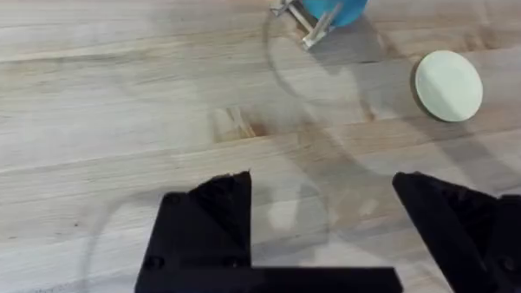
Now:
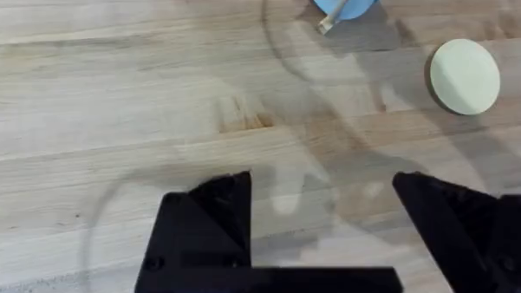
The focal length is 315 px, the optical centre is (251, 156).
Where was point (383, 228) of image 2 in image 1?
[376, 233]
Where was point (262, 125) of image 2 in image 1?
[255, 134]
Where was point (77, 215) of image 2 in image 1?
[75, 224]
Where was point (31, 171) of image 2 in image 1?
[31, 182]
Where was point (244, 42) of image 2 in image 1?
[237, 56]
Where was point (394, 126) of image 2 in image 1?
[383, 134]
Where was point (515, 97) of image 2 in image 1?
[498, 104]
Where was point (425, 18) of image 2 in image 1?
[408, 32]
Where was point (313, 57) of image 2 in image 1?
[303, 69]
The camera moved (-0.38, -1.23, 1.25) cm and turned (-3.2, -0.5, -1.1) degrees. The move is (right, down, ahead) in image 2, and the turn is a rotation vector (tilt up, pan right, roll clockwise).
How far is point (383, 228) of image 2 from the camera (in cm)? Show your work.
Same point in image 1: (376, 233)
Lens distortion: small
With the camera's turn undone = (376, 233) rotated by (3.2, 0.5, 1.1) degrees = (376, 217)
Disparity in y = 217 - 228 = -11 px
Pixels from centre = 217 - 156 = 61 px
Depth = (focal length × move down - pixels from centre × move ahead) / disparity = (315 × (-1.23) - 61 × 1.25) / (-11) = (-387.45 - 76.25) / (-11) = -463.7 / (-11) = 42.2 cm
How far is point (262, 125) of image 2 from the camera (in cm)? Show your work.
Same point in image 1: (255, 134)
Lens distortion: small
With the camera's turn undone = (255, 134) rotated by (3.2, 0.5, 1.1) degrees = (258, 116)
Disparity in y = 116 - 125 = -9 px, too small to triangulate
Estimated depth ≈ 41.3 cm
